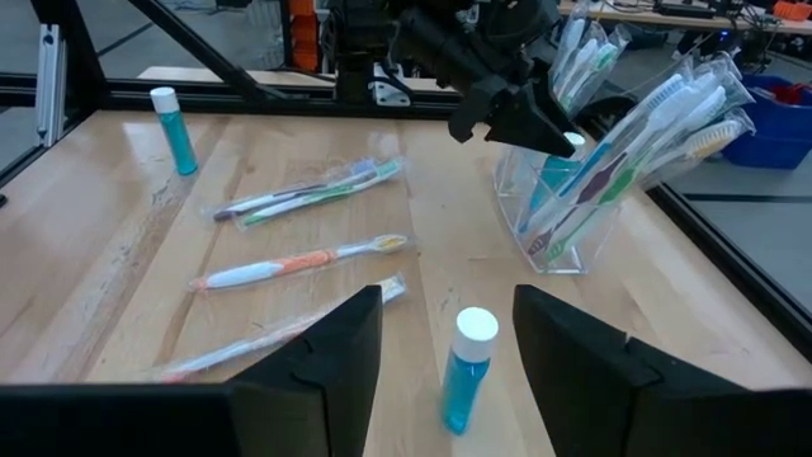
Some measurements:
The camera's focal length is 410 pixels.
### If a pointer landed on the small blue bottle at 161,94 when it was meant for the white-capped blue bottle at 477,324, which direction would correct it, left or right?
right

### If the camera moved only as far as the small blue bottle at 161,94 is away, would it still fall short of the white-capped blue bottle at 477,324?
no

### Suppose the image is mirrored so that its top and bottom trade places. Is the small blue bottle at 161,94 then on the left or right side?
left

